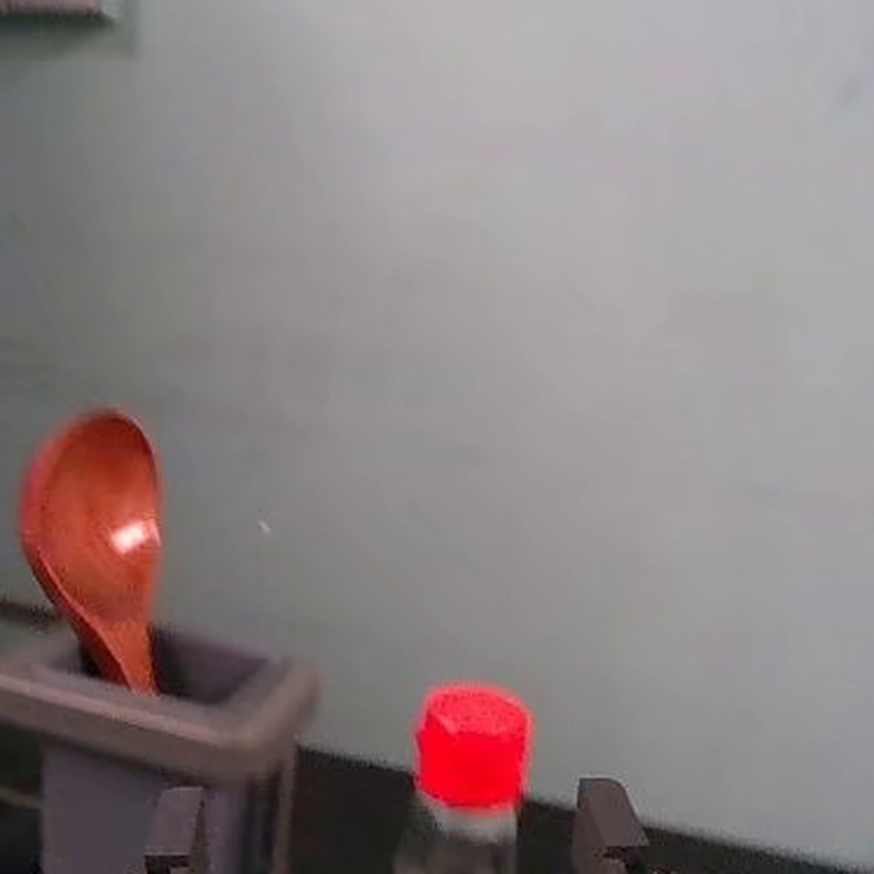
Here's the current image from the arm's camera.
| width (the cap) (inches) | 1.2 |
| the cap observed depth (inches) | 9.4 |
